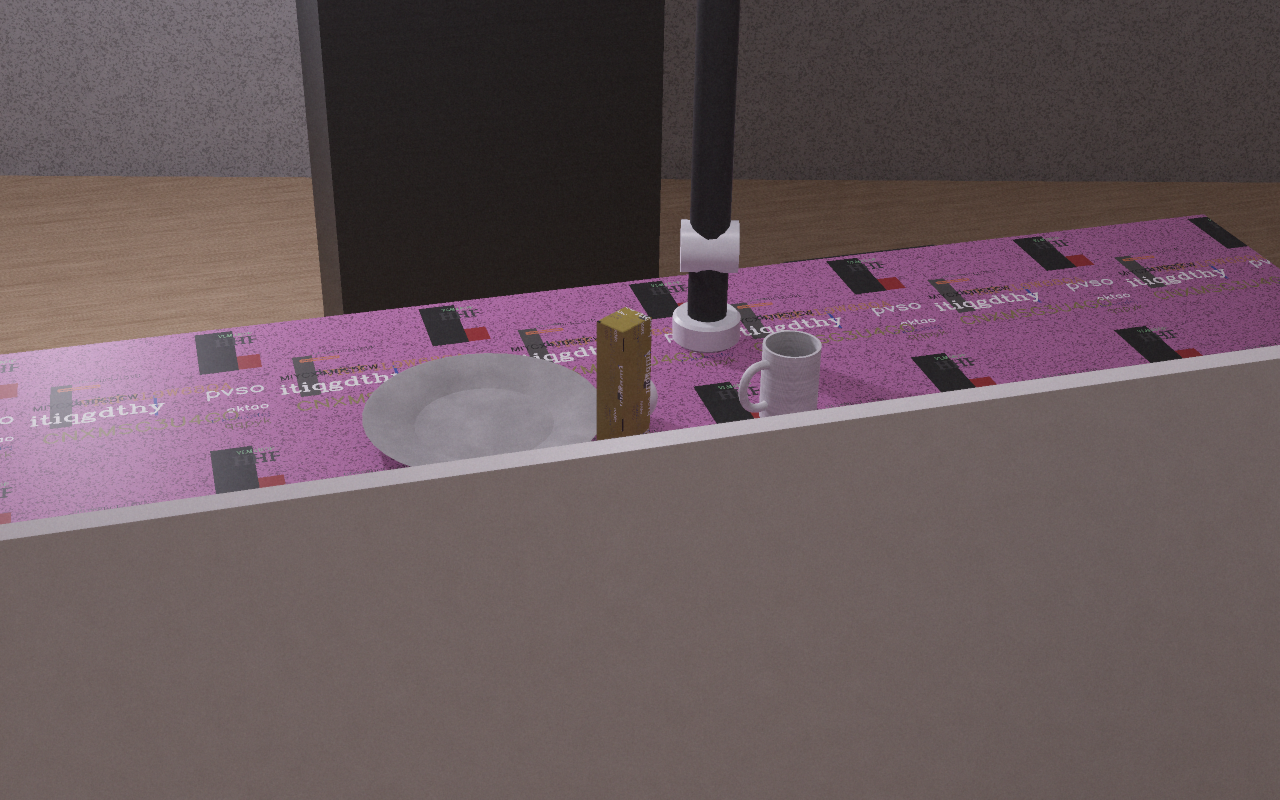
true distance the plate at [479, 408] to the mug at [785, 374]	0.35 metres
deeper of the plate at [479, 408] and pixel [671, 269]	pixel [671, 269]
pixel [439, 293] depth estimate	3.25 metres
